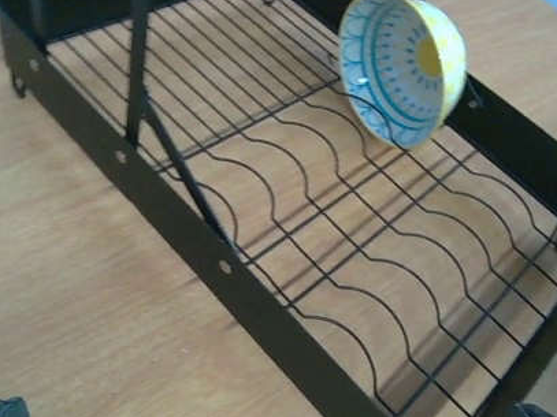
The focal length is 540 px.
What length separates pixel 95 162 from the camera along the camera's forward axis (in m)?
0.374

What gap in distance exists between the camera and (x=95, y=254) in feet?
1.111

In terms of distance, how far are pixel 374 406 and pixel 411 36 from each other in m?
0.305

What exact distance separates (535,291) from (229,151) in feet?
0.860

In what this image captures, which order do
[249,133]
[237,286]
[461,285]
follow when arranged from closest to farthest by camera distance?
[237,286], [461,285], [249,133]

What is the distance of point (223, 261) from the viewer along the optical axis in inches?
11.75

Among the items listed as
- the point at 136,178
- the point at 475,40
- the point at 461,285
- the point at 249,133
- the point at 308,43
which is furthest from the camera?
the point at 475,40

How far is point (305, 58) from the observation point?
1.712ft

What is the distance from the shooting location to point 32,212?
34.5 cm

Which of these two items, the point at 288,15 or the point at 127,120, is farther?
the point at 288,15

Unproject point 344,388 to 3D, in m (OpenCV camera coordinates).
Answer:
(0.034, 0.093, 0.271)

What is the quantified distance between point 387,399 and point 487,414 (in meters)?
0.058

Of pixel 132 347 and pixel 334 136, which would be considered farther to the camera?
pixel 334 136

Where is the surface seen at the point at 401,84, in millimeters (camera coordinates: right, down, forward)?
(104, -105, 467)

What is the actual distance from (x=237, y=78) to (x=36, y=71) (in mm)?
172

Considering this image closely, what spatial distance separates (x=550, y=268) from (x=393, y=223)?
0.136 meters

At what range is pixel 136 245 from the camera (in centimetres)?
35.1

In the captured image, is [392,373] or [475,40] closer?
[392,373]

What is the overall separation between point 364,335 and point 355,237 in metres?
0.079

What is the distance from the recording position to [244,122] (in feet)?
1.458

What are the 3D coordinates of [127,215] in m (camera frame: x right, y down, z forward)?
(-0.103, 0.005, 0.363)

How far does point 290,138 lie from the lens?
0.449 metres

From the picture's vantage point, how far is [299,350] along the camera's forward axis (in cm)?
28.4
